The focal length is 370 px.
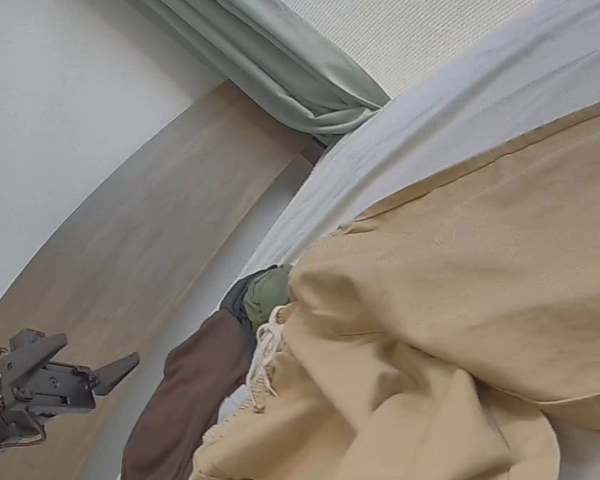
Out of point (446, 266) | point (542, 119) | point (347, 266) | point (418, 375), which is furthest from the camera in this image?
point (542, 119)

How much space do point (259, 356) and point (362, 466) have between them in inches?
10.17

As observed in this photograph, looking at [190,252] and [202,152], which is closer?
[190,252]

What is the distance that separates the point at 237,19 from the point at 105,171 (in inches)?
25.60

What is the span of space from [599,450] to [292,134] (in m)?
1.43

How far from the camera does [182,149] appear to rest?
1220mm

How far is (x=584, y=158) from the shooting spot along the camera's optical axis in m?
0.19

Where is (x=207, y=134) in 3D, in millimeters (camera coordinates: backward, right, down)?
(-1283, -316, -356)

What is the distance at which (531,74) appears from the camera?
395 millimetres

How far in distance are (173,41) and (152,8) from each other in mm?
158

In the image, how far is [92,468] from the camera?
2.538ft

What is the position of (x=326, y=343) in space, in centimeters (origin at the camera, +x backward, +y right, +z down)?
(-25.2, 1.7, 7.1)

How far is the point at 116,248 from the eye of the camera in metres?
1.01

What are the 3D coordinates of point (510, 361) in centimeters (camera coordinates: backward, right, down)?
(-12.3, 8.1, 4.6)

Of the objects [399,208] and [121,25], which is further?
[121,25]

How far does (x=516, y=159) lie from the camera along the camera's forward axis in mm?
273

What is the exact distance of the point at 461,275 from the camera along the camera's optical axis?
17.9cm

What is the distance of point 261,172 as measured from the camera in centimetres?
131.6

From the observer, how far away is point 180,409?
1.626 feet

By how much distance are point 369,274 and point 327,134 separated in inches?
50.40

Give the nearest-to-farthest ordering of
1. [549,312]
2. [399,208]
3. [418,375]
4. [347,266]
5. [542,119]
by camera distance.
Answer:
[549,312], [418,375], [347,266], [542,119], [399,208]

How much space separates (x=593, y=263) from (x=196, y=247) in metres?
1.08
